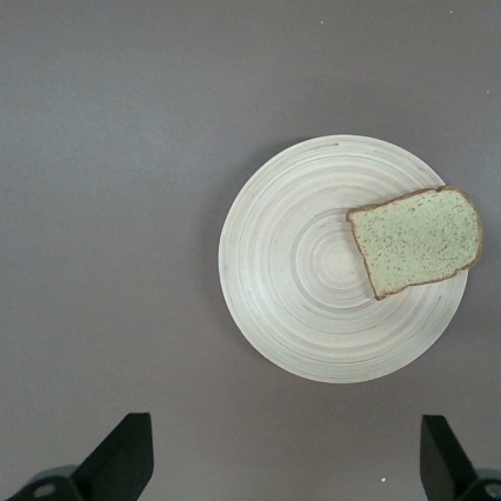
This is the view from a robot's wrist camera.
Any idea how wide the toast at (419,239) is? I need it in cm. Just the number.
14.2

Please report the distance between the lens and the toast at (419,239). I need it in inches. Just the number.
21.2

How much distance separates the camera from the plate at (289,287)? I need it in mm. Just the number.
573

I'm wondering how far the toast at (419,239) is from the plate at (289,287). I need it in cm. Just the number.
16.9

